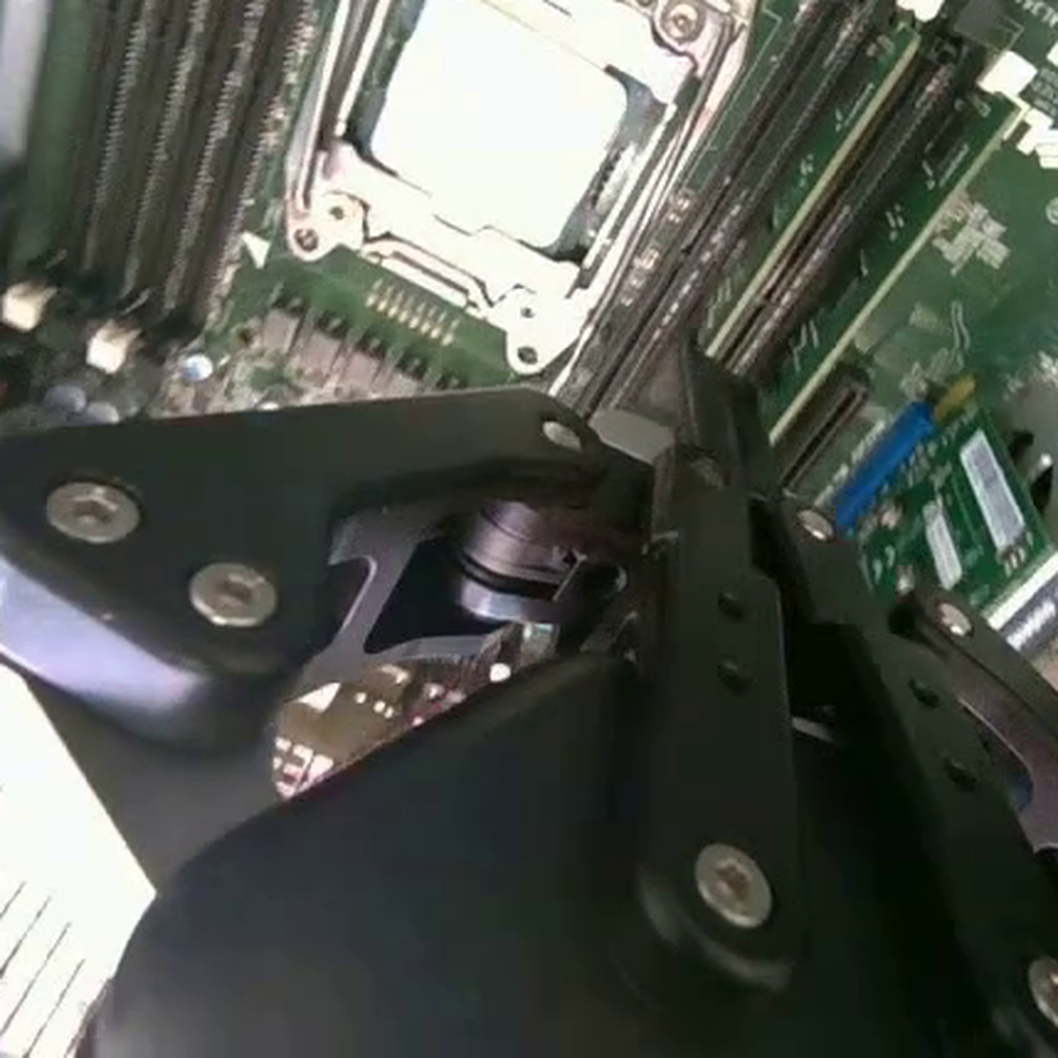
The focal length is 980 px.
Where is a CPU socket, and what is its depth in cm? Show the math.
Pixel: (521, 77)
Endpoints: (315, 67), (678, 170)
Apparent size = sqrt((678 - 315)^2 + (170 - 67)^2) = 377 px
True size: about 7.7 cm
Depth = focal length * true size / apparent size = 980 * 7.7 / 377 = 20.0 cm
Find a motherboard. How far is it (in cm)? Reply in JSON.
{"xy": [1024, 171], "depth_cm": 20.0}
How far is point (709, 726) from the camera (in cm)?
7.9
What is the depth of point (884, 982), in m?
0.07
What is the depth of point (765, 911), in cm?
6.5
